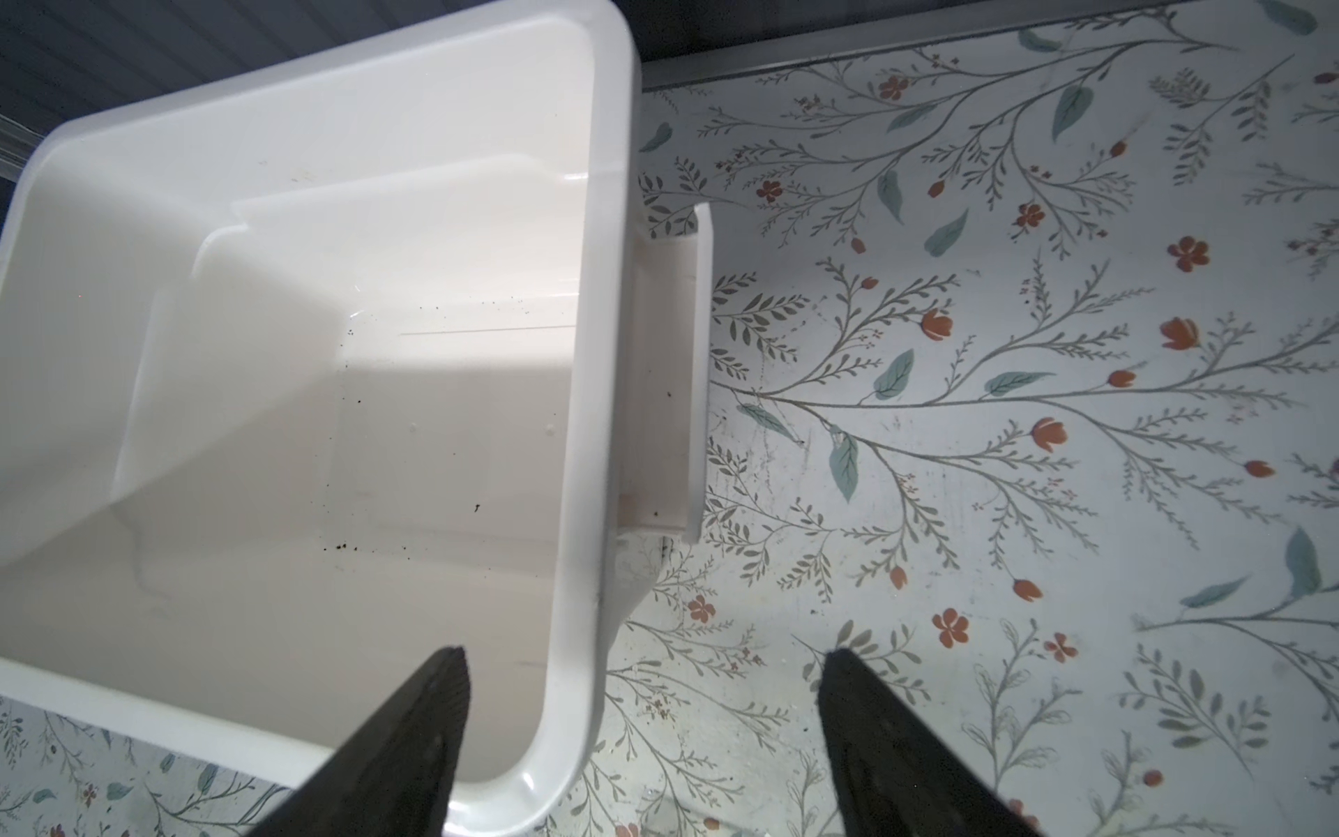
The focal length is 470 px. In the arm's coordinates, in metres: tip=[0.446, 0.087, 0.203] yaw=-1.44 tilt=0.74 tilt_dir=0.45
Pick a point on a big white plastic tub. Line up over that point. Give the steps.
Big white plastic tub: at (323, 274)
Where the gripper would land: (730, 576)
Gap right in the picture ≈ -0.274 m
Gap up in the picture ≈ 0.193 m
Picture right, in the arm's axes = (cos(yaw), sin(yaw)) = (cos(-1.44), sin(-1.44)) = (0.130, -0.991)
Picture up, in the arm's axes = (-sin(yaw), cos(yaw)) = (0.991, 0.130)
Move = gap right × picture right + gap up × picture up = -0.274 × (0.130, -0.991) + 0.193 × (0.991, 0.130) = (0.156, 0.297) m
Goal = tip + move = (0.446, 0.087) + (0.156, 0.297) = (0.602, 0.384) m
Length of the move = √(0.156² + 0.297²) = 0.335 m
Lined up before moving (within 0.02 m)? 0.335 ≥ 0.02, so no
